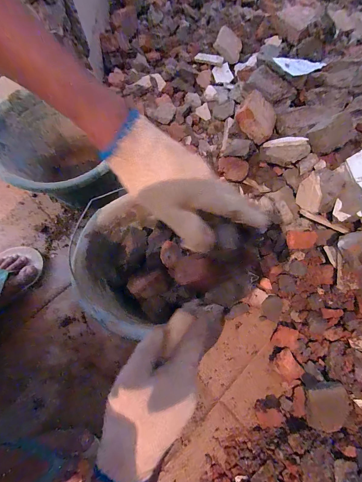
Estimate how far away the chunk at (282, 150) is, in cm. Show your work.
Opposite edges: (260, 157), (310, 146)
Real size ≈ 10.8 cm
Size in pixels = √((310 − 260)² + (157 − 146)²) = 51 px
Focal length ≈ 240 px
Distance from the camera = focal length × real size / size in pixels = 240 × 10.8 / 51 = 50.8 cm
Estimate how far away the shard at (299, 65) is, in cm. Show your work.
Opposite edges: (272, 60), (326, 65)
Real size ≈ 13.4 cm
Size in pixels = √((326 − 272)² + (65 − 60)²) = 54 px
Distance from the camera = focal length × real size / size in pixels = 240 × 13.4 / 54 = 59.6 cm
